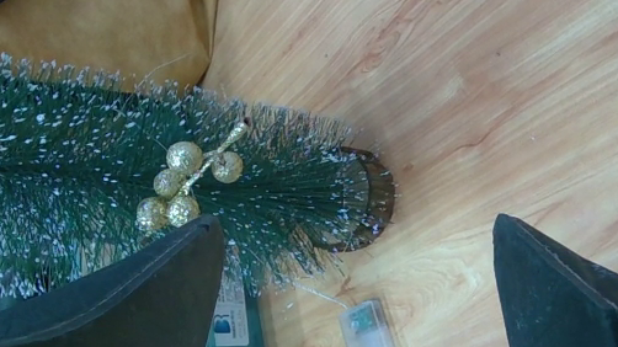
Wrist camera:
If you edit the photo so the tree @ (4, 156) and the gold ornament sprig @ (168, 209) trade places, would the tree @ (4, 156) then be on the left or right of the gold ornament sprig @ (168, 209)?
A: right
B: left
A

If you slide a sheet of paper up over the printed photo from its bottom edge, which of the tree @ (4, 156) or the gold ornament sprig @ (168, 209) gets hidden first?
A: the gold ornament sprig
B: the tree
A

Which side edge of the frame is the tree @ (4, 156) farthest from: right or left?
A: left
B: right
B

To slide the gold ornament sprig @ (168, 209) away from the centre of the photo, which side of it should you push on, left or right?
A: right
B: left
A

